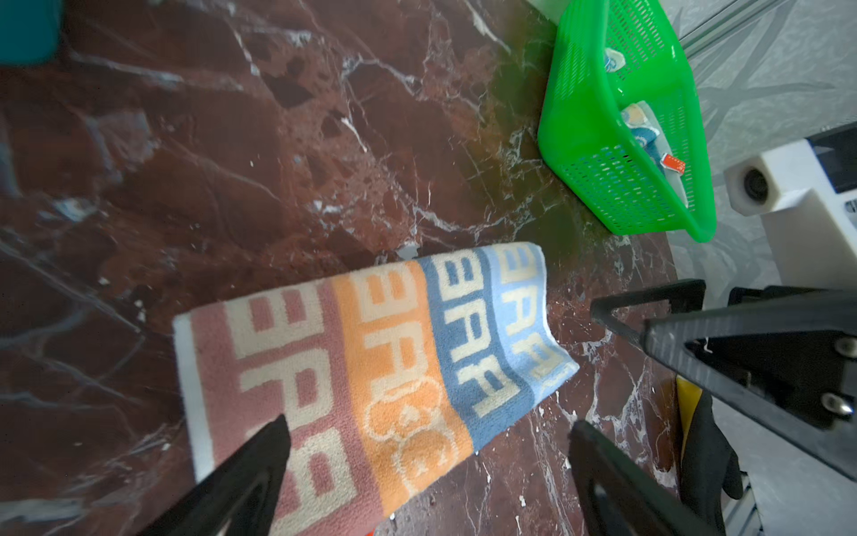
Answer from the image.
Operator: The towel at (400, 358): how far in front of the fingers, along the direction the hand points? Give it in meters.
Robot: 0.085 meters
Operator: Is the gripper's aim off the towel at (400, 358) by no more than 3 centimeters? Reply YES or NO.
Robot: NO
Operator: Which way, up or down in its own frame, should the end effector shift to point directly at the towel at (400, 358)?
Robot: down
